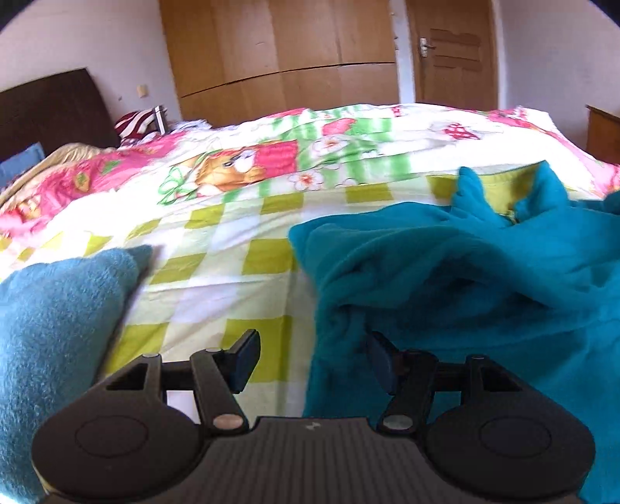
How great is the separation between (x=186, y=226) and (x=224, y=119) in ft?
6.48

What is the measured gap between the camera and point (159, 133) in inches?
44.96

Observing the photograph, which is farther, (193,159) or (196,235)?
(193,159)

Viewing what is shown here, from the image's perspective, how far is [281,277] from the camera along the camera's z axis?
258 mm

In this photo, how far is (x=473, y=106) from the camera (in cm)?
216.5

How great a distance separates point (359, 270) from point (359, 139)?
1.283 ft

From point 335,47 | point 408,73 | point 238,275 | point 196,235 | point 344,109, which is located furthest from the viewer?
point 408,73

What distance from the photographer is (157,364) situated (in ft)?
0.27

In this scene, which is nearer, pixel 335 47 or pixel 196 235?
pixel 196 235

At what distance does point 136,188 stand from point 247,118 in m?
1.77

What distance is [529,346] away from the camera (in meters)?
0.15

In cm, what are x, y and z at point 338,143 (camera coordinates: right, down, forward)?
(4.7, -21.8, 46.6)

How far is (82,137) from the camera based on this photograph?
2.772ft

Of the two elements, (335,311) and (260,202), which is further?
(260,202)

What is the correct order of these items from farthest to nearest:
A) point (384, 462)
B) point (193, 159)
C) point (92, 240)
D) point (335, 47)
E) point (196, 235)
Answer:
point (335, 47) > point (193, 159) > point (92, 240) > point (196, 235) > point (384, 462)

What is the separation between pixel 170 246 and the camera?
1.117 feet

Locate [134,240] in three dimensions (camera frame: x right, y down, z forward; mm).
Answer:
(-259, -42, 364)

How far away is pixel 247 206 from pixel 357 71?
1.90 meters

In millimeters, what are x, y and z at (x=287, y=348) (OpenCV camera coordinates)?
(-17, 55, 197)

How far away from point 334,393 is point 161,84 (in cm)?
232.4

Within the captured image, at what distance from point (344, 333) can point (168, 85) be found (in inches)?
93.64

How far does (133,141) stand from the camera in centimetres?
112.3

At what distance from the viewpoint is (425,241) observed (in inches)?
6.47
